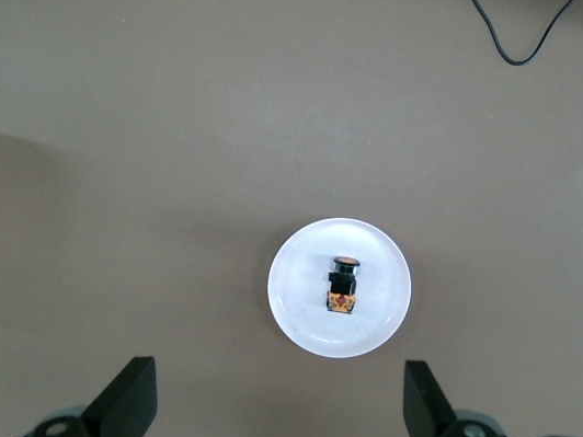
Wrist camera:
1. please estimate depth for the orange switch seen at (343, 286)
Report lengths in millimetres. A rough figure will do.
~528 mm
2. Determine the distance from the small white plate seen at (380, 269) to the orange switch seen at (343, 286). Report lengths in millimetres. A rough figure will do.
~61 mm
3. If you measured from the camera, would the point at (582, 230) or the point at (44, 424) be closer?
the point at (44, 424)
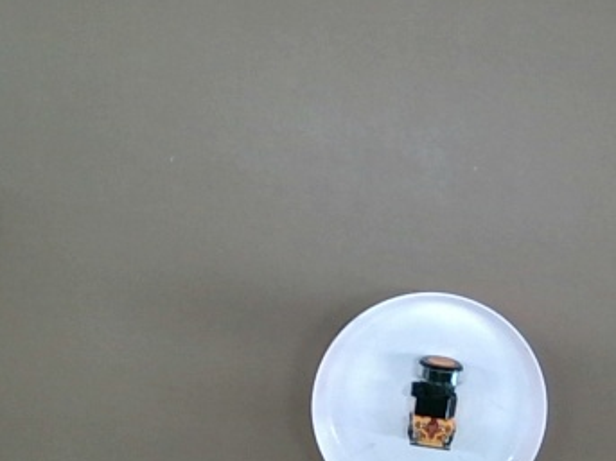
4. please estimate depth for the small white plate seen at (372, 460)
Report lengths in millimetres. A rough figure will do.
~551 mm
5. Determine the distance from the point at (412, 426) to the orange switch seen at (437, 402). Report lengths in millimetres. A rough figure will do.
~28 mm
